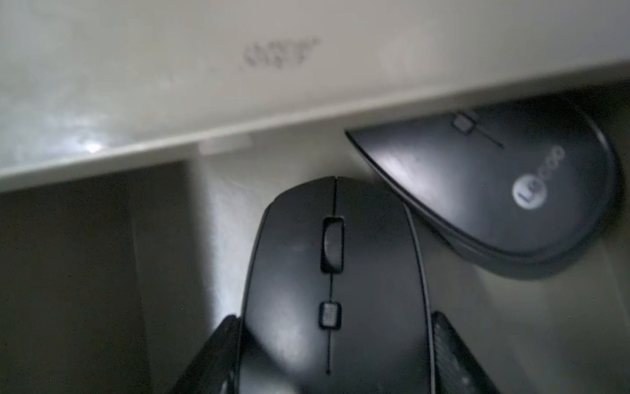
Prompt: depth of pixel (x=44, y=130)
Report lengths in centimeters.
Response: Somewhere near 7.2cm.

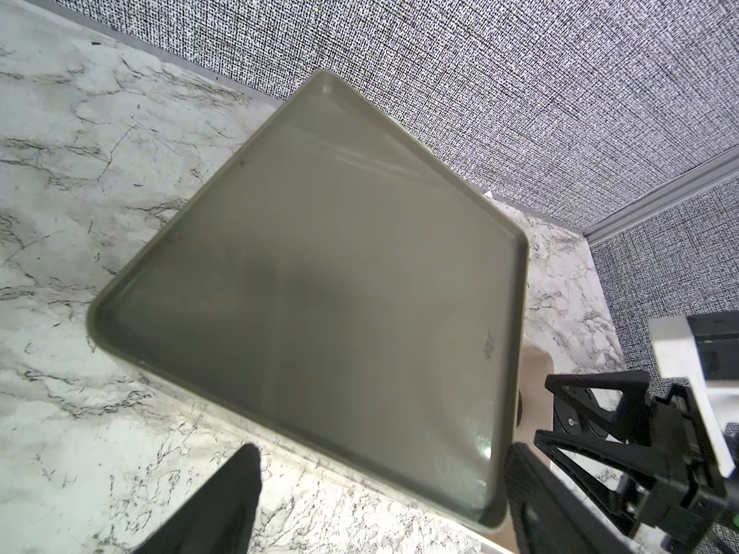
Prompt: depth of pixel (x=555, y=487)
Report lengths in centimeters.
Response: Somewhere near 6.8cm.

